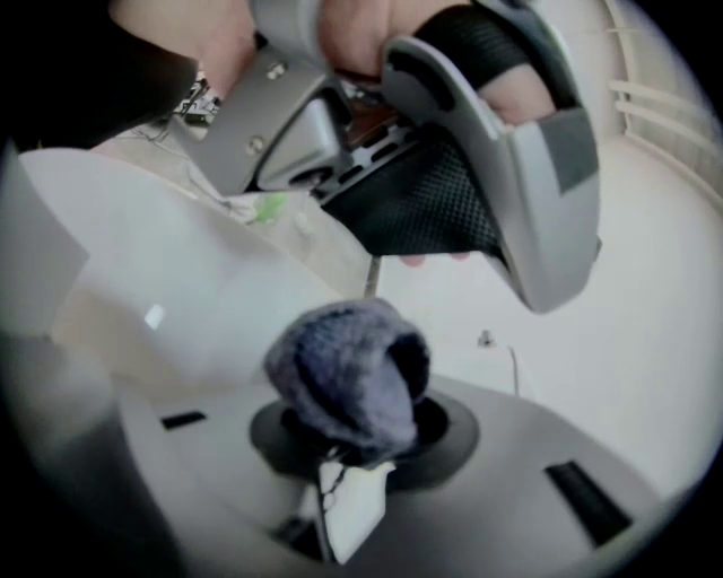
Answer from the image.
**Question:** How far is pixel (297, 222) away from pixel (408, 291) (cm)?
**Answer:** Approximately 58.5 cm.

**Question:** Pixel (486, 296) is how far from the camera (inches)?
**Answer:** Approximately 22.3 in.

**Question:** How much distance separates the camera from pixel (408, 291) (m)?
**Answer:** Approximately 0.795 m.

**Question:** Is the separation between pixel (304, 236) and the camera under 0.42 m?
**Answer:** Nope.

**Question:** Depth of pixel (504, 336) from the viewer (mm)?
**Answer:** Approximately 450 mm.

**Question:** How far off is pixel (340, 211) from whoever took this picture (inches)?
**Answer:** Approximately 3.8 in.

